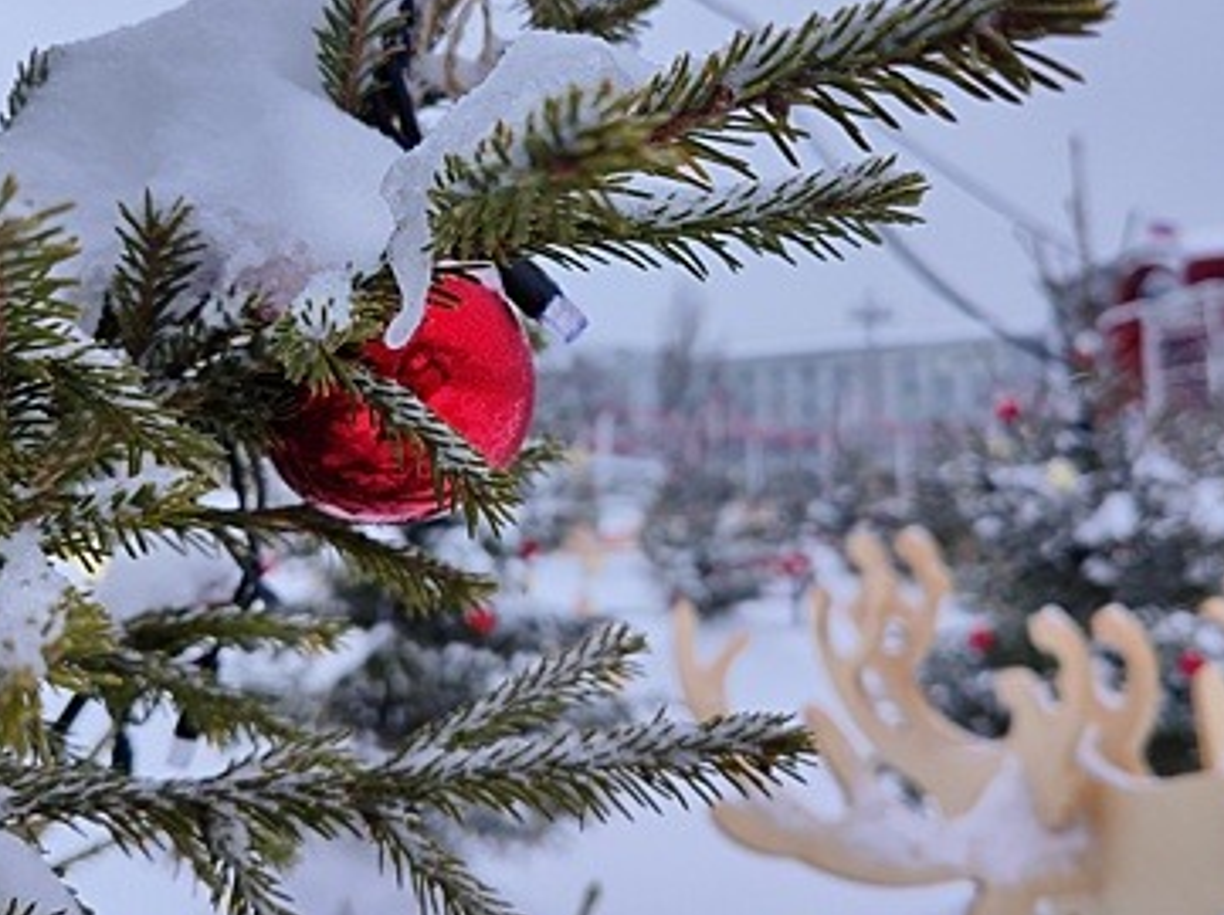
| the red bauble at (452,391) major axis length | 8 centimeters |
